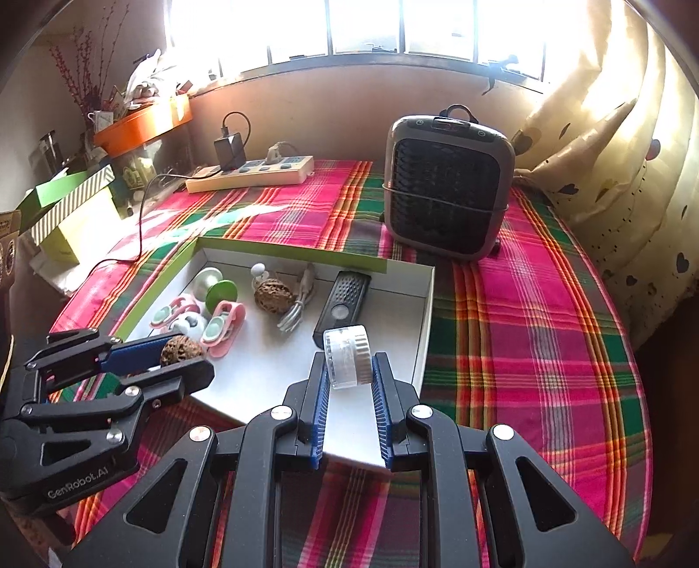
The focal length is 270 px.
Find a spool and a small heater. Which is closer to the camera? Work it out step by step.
Spool: at (348, 354), depth: about 10.7 cm
Small heater: at (450, 170), depth: about 19.5 cm
Compare the depths: 10.7 < 19.5
Closer: spool
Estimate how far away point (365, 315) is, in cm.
21.3
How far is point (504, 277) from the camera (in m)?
0.24
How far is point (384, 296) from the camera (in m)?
0.23
